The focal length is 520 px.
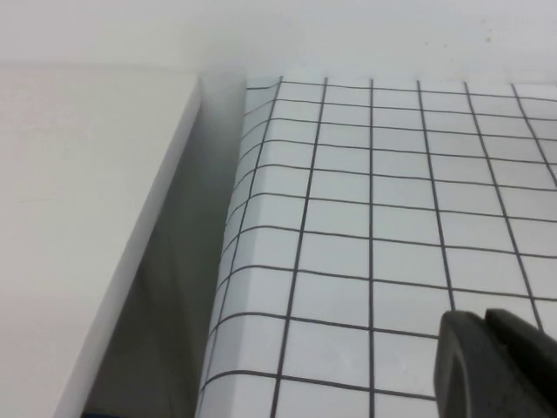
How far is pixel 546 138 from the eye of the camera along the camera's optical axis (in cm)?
45.5

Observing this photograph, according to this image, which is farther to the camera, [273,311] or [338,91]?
[338,91]

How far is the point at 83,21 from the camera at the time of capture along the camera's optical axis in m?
0.525

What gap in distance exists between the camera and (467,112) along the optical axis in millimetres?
487

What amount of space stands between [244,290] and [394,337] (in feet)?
0.300

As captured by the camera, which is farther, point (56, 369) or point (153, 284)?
point (153, 284)

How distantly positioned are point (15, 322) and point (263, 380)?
0.145 m

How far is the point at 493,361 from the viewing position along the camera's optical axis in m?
0.087

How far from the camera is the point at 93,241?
0.352 meters

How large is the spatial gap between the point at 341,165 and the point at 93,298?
0.697 feet

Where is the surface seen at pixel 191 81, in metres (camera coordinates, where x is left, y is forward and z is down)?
(0.086, 0.538, -0.138)

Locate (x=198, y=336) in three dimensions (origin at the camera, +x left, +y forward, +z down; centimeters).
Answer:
(11.2, 77.7, 17.8)

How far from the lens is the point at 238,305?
311 mm

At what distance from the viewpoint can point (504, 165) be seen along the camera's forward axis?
1.386 ft

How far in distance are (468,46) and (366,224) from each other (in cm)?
25.8

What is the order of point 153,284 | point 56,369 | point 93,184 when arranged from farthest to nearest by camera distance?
point 153,284, point 93,184, point 56,369

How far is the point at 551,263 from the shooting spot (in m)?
0.338

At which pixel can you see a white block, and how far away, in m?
(79,219), 0.370 m
